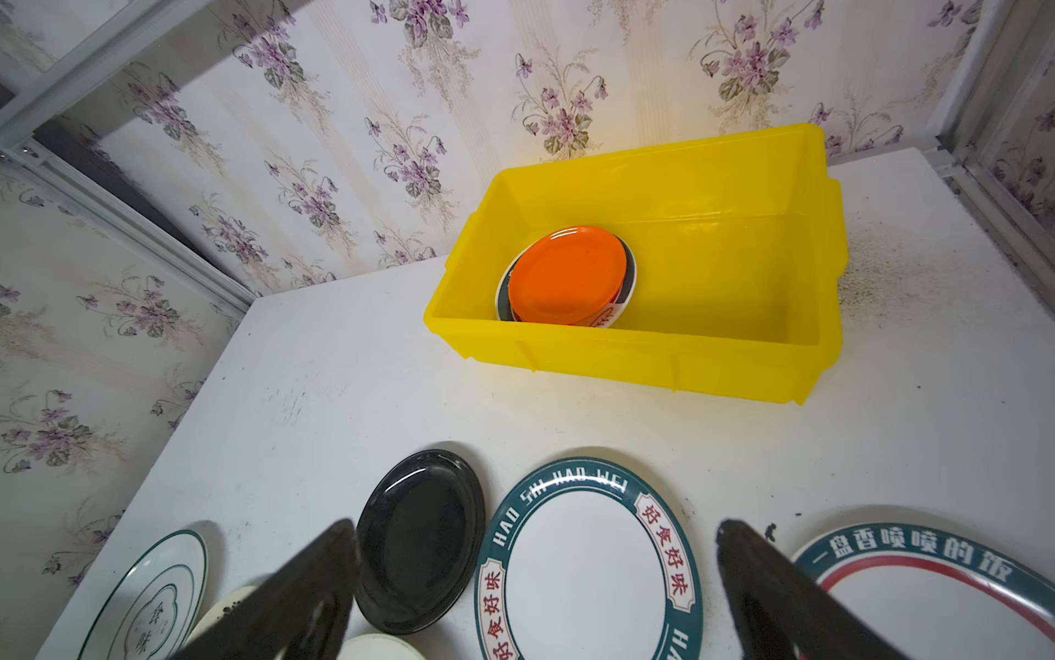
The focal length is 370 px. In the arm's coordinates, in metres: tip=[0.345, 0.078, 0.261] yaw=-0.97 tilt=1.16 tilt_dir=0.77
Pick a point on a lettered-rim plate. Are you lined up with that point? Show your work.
Lettered-rim plate: at (569, 475)
Spot straight below the gripper: (651, 598)
Offset right in the image ≈ -0.055 m
Offset up in the image ≈ 0.088 m
Image right, in the arm's axes = (cos(yaw), sin(yaw)) = (cos(-0.97), sin(-0.97)) = (0.565, -0.825)
Image up, in the arm's axes = (-sin(yaw), cos(yaw)) = (0.825, 0.565)
Move = offset right * image right + offset up * image up = -0.055 * (0.565, -0.825) + 0.088 * (0.825, 0.565) = (0.042, 0.095) m
Goal = tip + move = (0.345, 0.078) + (0.042, 0.095) = (0.387, 0.173) m
Distance to move = sqrt(0.042^2 + 0.095^2) = 0.104 m
Lined up (within 0.02 m)? 0.104 >= 0.02, so no
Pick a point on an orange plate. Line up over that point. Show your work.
Orange plate: at (566, 278)
Spot straight below the gripper: (651, 598)
Offset right in the image ≈ -0.040 m
Offset up in the image ≈ 0.311 m
Image right, in the arm's axes = (cos(yaw), sin(yaw)) = (cos(-0.97), sin(-0.97)) = (0.565, -0.825)
Image up, in the arm's axes = (-sin(yaw), cos(yaw)) = (0.825, 0.565)
Move = offset right * image right + offset up * image up = -0.040 * (0.565, -0.825) + 0.311 * (0.825, 0.565) = (0.234, 0.209) m
Goal = tip + move = (0.345, 0.078) + (0.234, 0.209) = (0.579, 0.287) m
Distance to move = sqrt(0.234^2 + 0.209^2) = 0.314 m
Lined up already (within 0.02 m)? 0.314 >= 0.02, so no
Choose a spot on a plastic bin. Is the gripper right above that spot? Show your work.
Plastic bin: at (723, 212)
Spot straight below the gripper: (651, 598)
Offset right in the image ≈ 0.154 m
Offset up in the image ≈ 0.347 m
Image right, in the arm's axes = (cos(yaw), sin(yaw)) = (cos(-0.97), sin(-0.97)) = (0.565, -0.825)
Image up, in the arm's axes = (-sin(yaw), cos(yaw)) = (0.825, 0.565)
Move = offset right * image right + offset up * image up = 0.154 * (0.565, -0.825) + 0.347 * (0.825, 0.565) = (0.373, 0.069) m
Goal = tip + move = (0.345, 0.078) + (0.373, 0.069) = (0.718, 0.147) m
Distance to move = sqrt(0.373^2 + 0.069^2) = 0.379 m
Lined up (within 0.02 m)? 0.379 >= 0.02, so no
